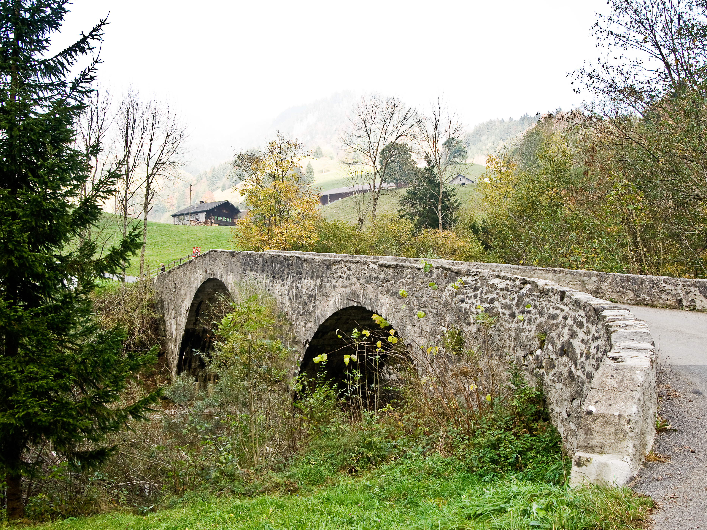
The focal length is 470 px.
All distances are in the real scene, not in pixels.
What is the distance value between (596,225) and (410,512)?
50.3 ft

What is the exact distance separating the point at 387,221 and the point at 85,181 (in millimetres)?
20185

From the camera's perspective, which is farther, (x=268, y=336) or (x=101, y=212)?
(x=268, y=336)

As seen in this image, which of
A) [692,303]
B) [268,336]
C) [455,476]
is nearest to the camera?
[455,476]

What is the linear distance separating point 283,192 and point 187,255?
17240mm

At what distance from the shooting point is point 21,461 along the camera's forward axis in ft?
20.3

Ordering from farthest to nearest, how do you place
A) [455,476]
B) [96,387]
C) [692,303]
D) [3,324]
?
[692,303] → [96,387] → [3,324] → [455,476]

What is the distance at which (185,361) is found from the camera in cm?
2135

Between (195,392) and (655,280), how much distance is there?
12.9m

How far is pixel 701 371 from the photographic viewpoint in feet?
16.2

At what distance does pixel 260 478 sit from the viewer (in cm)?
645

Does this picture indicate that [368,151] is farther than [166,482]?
Yes

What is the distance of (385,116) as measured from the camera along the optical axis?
106 feet

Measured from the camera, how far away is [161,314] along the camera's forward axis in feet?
77.0

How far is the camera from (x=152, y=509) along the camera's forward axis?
7.04 metres

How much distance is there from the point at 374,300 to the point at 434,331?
208 centimetres

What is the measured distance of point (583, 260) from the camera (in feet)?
48.7

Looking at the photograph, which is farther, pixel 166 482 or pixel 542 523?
pixel 166 482

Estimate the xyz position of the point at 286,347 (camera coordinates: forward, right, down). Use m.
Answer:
(12.33, -1.74, 2.15)

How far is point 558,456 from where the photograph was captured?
4.00 metres

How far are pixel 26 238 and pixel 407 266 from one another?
5.46 meters

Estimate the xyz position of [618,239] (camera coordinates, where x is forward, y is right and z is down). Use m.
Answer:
(15.42, 8.67, -0.85)

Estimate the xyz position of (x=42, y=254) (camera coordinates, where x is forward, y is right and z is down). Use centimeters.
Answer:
(613, -401, -14)
